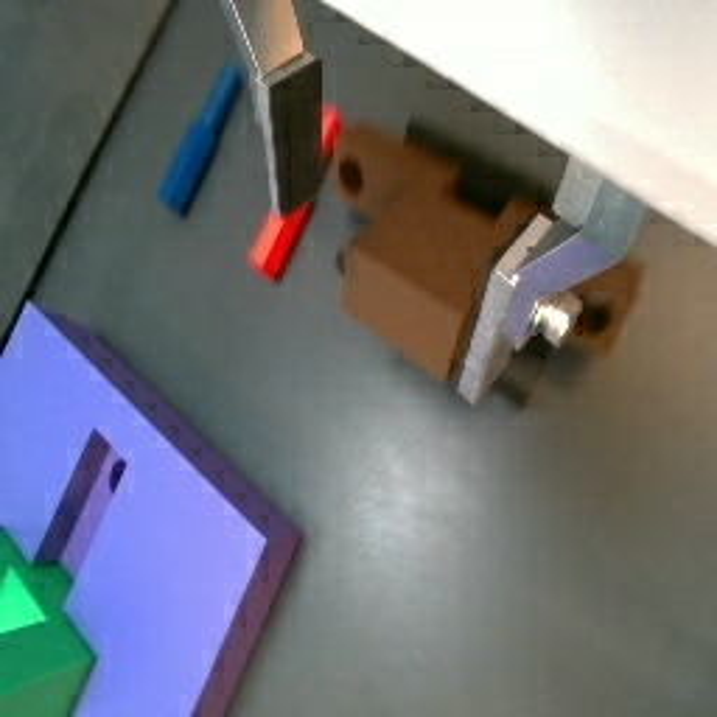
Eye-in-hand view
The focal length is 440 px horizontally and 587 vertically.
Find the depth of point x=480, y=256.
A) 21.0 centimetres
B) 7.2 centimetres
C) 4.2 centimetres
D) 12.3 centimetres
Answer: A) 21.0 centimetres
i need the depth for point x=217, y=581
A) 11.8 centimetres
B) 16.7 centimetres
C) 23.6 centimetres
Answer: C) 23.6 centimetres
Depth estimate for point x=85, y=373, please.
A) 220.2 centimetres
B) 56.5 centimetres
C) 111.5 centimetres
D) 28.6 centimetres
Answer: D) 28.6 centimetres
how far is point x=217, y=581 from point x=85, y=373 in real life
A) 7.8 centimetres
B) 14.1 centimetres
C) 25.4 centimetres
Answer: B) 14.1 centimetres
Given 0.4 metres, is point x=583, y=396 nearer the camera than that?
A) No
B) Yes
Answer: B) Yes
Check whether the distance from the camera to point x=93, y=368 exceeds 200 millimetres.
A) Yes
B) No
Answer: A) Yes
